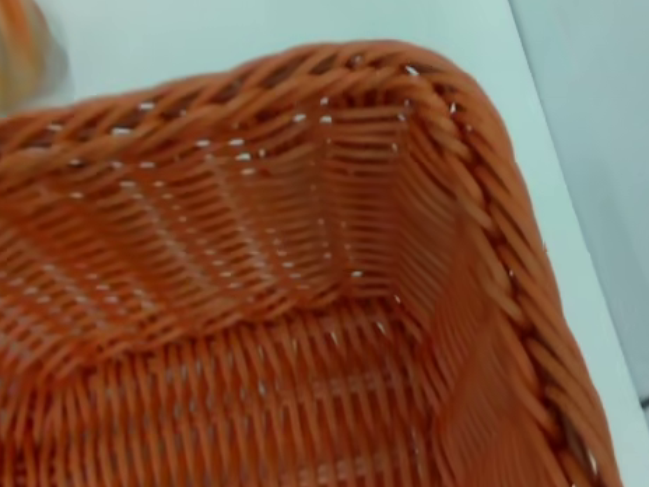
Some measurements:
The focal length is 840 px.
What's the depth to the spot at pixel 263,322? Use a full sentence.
The spot at pixel 263,322 has a depth from the camera of 13.0 in.
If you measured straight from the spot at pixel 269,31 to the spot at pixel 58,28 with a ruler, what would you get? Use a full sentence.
A straight line from the spot at pixel 269,31 to the spot at pixel 58,28 would be 3.7 in long.
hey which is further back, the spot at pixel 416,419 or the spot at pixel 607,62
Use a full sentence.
Between the spot at pixel 607,62 and the spot at pixel 416,419, the one that lies farther from the camera is the spot at pixel 607,62.
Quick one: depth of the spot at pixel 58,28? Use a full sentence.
The distance from the camera to the spot at pixel 58,28 is 14.8 in.
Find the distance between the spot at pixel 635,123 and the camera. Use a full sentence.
From the lens, the spot at pixel 635,123 is about 14.1 in away.
